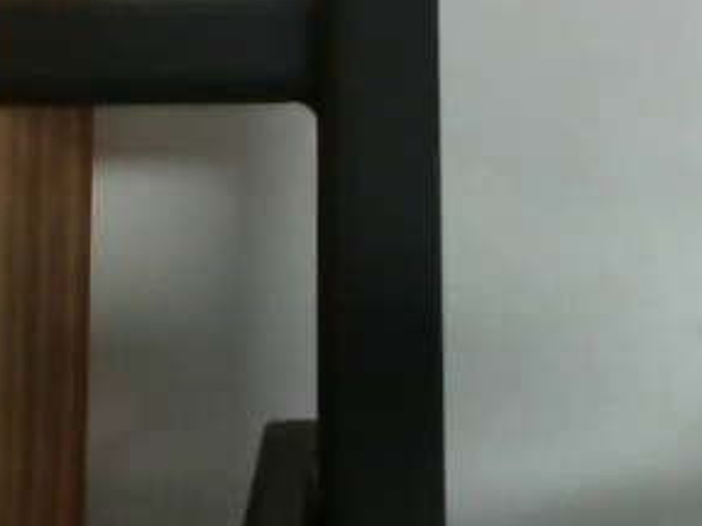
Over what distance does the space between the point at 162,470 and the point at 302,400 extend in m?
0.024

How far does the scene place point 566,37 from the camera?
237 mm

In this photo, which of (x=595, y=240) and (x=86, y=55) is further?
(x=595, y=240)

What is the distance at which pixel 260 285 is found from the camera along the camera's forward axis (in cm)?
23.4

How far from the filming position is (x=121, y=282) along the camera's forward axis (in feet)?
0.773

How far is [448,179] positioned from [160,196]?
0.046m

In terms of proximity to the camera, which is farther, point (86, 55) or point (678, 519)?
point (678, 519)

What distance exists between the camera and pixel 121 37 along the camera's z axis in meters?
0.174

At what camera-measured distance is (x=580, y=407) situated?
0.229 meters

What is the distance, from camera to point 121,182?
238mm

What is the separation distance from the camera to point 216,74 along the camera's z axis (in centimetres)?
17.2

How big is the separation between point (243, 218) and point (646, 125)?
0.216ft

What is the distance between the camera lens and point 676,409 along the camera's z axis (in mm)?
227

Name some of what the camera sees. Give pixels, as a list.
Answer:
- handle bar (382, 177)

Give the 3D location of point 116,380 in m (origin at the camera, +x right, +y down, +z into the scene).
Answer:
(-0.037, 0.018, 0.233)

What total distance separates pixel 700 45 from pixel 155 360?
0.328ft

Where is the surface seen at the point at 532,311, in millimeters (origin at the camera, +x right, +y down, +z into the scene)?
(28, 8, 232)
